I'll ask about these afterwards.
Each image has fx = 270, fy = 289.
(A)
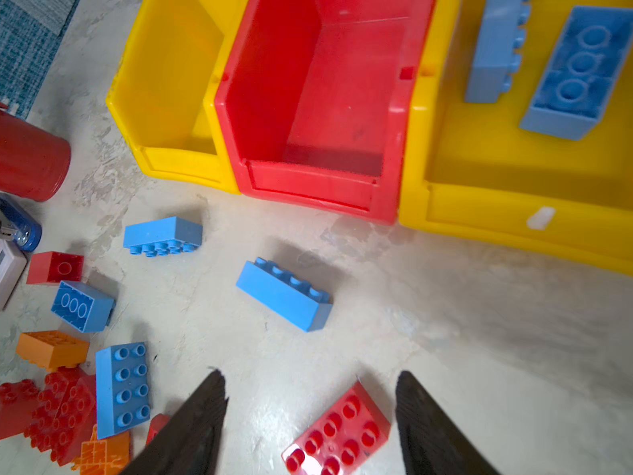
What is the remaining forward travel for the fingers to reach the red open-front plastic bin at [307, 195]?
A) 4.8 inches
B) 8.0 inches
A

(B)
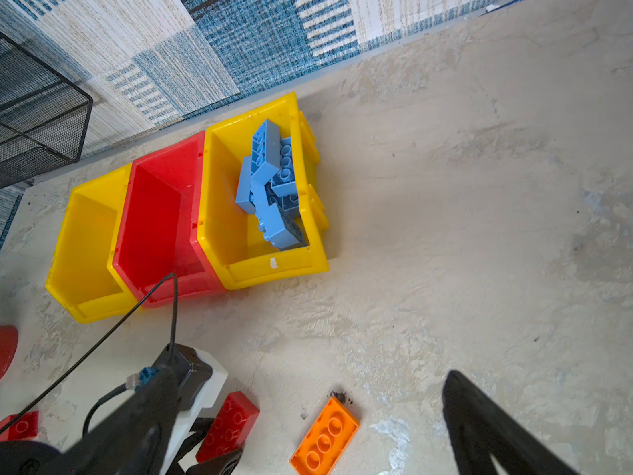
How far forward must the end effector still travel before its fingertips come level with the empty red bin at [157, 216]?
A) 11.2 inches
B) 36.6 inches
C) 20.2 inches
A

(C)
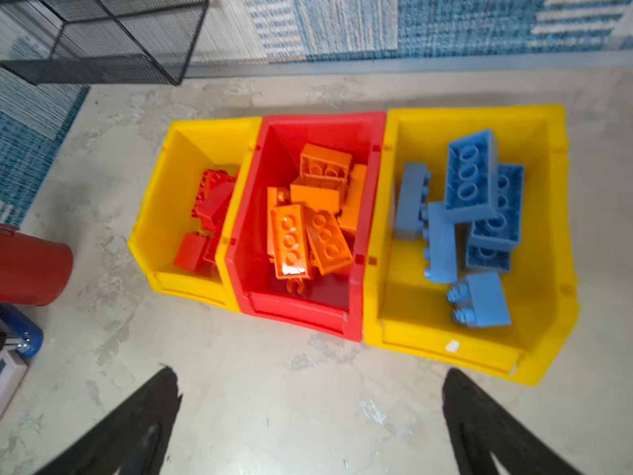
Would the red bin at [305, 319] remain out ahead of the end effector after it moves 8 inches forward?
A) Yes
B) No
B

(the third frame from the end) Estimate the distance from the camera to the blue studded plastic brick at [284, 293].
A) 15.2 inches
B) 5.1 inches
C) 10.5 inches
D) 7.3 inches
D

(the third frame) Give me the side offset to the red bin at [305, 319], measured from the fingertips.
left by 0.2 inches

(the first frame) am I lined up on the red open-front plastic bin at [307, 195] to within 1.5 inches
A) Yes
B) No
A

